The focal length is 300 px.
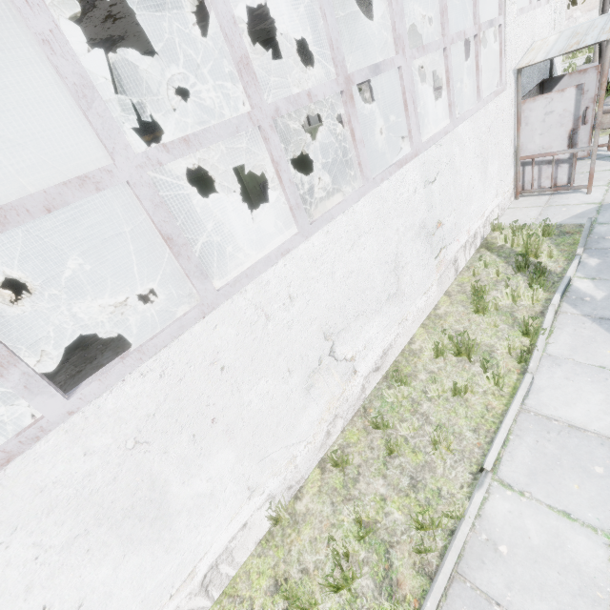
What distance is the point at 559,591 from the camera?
8.23 ft

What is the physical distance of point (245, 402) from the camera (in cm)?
312

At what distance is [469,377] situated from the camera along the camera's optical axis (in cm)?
407

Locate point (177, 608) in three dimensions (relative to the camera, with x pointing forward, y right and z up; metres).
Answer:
(2.96, -1.23, -2.94)

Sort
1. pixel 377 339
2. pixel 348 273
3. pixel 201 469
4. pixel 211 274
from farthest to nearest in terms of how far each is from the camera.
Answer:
pixel 211 274 > pixel 377 339 > pixel 348 273 > pixel 201 469

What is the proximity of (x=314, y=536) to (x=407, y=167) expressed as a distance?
16.2ft

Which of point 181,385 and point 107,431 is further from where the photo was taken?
point 181,385

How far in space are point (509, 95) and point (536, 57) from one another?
0.77 meters

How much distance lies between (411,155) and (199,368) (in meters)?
4.18

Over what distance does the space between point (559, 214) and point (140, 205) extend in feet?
27.8

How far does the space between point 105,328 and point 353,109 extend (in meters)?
11.0

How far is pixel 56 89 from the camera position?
959 cm

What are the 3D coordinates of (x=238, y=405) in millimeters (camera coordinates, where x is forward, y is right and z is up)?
(3064, -666, -1010)

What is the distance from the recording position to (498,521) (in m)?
2.99

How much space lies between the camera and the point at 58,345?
11.1 m

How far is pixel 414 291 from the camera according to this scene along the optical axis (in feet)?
17.1

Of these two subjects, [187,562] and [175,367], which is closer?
[175,367]

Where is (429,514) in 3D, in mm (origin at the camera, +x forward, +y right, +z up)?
(2951, 1204, -2024)

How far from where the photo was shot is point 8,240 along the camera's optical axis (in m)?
14.7

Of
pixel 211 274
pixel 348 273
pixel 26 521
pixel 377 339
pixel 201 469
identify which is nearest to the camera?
pixel 26 521

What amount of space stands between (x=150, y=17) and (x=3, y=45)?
130 inches

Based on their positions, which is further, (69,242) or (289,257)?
(69,242)

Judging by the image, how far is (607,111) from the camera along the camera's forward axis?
26.8 ft
